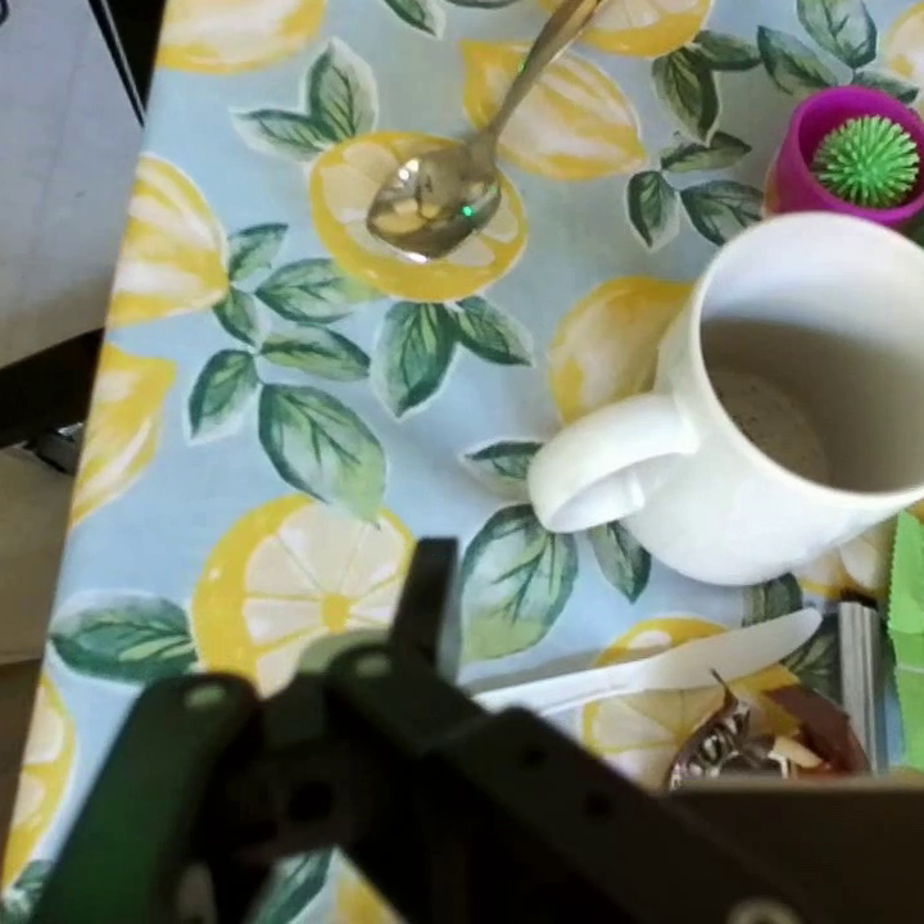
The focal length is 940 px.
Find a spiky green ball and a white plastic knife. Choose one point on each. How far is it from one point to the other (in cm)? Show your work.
Spiky green ball: at (868, 159), depth ≈ 34.7 cm
White plastic knife: at (670, 669), depth ≈ 29.8 cm
Difference across the image ≈ 19.5 cm
Depth difference = 34.7 - 29.8 = 4.9 cm
Total distance = sqrt(difference across the image^2 + depth difference^2) = sqrt(19.5^2 + 4.9^2) = 20.1 cm
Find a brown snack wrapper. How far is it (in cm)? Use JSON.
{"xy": [770, 744], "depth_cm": 28.2}
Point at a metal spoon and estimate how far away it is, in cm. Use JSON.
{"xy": [439, 198], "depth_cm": 32.4}
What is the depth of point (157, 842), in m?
0.09
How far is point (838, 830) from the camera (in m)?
0.09
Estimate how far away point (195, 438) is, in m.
0.30
